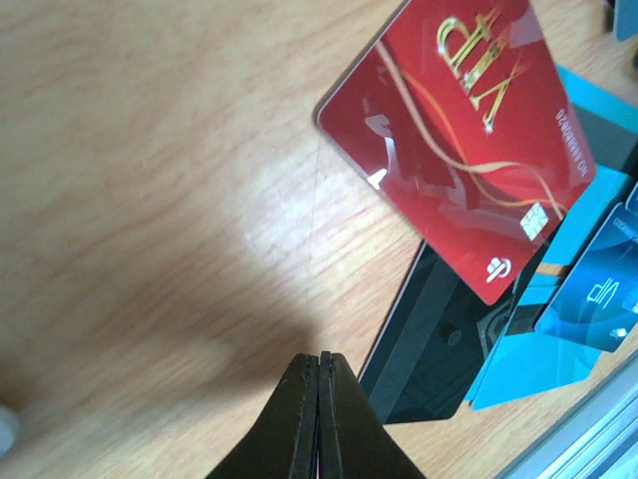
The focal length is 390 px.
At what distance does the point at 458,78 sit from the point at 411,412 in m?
0.105

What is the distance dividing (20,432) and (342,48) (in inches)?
3.76

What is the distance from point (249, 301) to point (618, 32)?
0.115 meters

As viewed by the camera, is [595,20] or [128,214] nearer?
[128,214]

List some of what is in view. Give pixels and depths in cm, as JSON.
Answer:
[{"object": "red VIP card", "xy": [459, 149], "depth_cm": 9.3}, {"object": "black card", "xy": [450, 338], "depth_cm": 12.4}]

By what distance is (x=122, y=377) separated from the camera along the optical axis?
79 mm

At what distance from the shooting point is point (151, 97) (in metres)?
0.062

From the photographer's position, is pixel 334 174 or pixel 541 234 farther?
pixel 541 234

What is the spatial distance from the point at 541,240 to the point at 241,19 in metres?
0.108

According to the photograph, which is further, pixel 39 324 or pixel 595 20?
pixel 595 20

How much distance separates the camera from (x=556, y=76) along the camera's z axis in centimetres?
9.9

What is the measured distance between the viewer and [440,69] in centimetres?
8.3

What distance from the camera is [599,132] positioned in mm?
116

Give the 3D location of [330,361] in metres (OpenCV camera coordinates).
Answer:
(0.003, 0.028, 0.087)

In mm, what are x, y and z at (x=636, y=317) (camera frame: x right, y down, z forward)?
(151, 38, 182)

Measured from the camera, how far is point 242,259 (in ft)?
0.266

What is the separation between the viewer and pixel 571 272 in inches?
5.46

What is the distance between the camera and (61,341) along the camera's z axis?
7.1 centimetres
